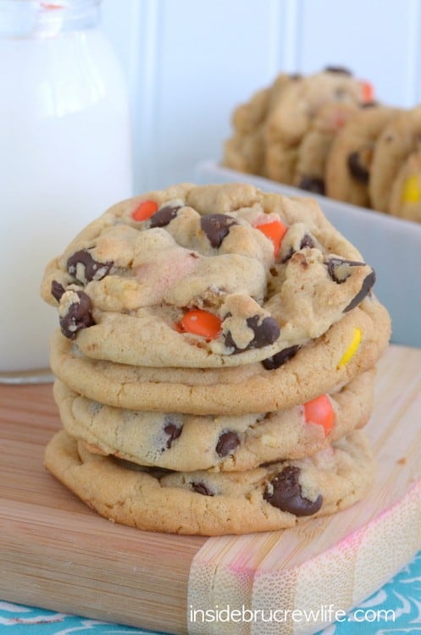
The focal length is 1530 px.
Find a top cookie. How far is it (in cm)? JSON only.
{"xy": [204, 278], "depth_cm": 34.6}
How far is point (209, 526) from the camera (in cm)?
34.5
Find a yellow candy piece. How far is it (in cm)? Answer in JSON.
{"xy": [351, 349], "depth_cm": 35.0}
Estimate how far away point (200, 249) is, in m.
0.363
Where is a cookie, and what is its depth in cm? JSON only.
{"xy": [233, 380], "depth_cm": 34.2}
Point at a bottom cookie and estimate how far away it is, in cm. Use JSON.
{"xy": [215, 491], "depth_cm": 35.1}
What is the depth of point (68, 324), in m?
0.352
